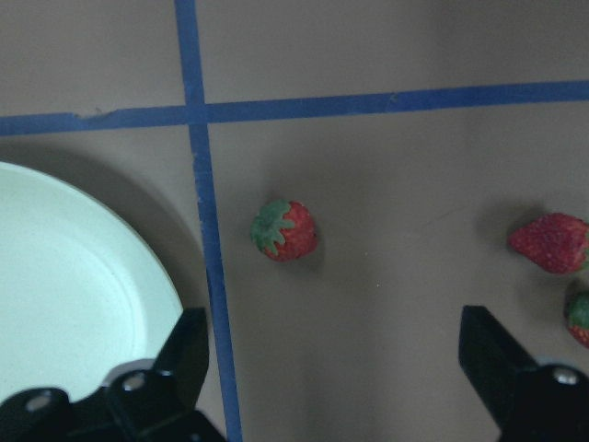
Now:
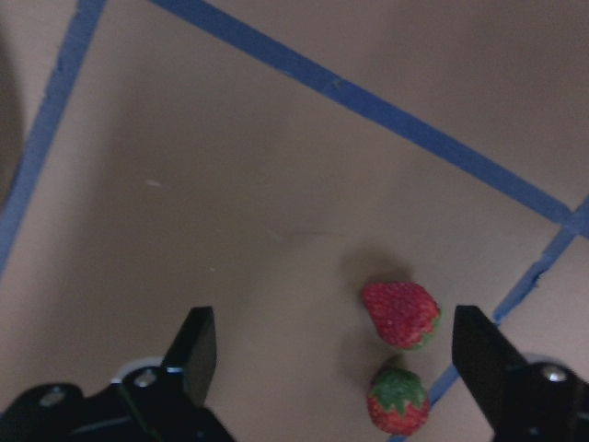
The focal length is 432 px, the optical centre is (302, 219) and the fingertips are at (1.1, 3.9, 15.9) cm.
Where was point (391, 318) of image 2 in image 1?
[548, 251]
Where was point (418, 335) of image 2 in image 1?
[581, 253]
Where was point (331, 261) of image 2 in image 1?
[468, 231]
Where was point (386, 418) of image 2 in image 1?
out of view
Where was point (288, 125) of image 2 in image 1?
[374, 149]
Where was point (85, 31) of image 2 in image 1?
[205, 165]
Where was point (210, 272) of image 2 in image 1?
[377, 289]
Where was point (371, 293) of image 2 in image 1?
[517, 240]
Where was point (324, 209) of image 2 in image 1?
[438, 194]
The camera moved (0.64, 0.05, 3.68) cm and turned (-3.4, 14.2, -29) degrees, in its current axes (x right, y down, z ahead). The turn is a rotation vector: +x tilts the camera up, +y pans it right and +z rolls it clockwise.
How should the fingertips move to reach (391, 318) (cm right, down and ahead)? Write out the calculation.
Same point in image 1: (548, 251)
Lens distortion: small
Corrected for the turn = (548, 251) rotated by (3.4, -14.2, 29) degrees = (390, 303)
Shift in y = 303 - 318 = -15 px
Pixels from centre = 303 - 219 = 84 px
Depth = (focal length * move down - pixels from centre * move ahead) / shift = (432 * 0.05 - 84 * 3.68) / (-15) = (21.6 - 309.12) / (-15) = -287.52 / (-15) = 19.2 cm
Right of the camera = (x - centre x) * depth / focal length = (391 - 302) * 19.2 / 432 = 4.0 cm
Down from the camera = (y - centre y) * depth / focal length = (318 - 219) * 19.2 / 432 = 4.4 cm
From the fingertips = (right, down, depth) - fingertips = (4.0, 4.4, 19.2) - (1.1, 3.9, 15.9) = (2.9, 0.5, 3.3) cm
Between the fingers? no
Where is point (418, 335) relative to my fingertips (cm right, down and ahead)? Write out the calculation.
Same point in image 1: (581, 253)
Lens distortion: small
Corrected for the turn = (581, 253) rotated by (3.4, -14.2, 29) degrees = (412, 317)
Shift in y = 317 - 335 = -18 px
Pixels from centre = 317 - 219 = 98 px
Depth = (focal length * move down - pixels from centre * move ahead) / shift = (432 * 0.05 - 98 * 3.68) / (-18) = (21.6 - 360.64) / (-18) = -339.04 / (-18) = 18.8 cm
Right of the camera = (x - centre x) * depth / focal length = (418 - 302) * 18.8 / 432 = 5.0 cm
Down from the camera = (y - centre y) * depth / focal length = (335 - 219) * 18.8 / 432 = 5.0 cm
From the fingertips = (right, down, depth) - fingertips = (5.0, 5.0, 18.8) - (1.1, 3.9, 15.9) = (3.9, 1.1, 2.9) cm
Between the fingers? no
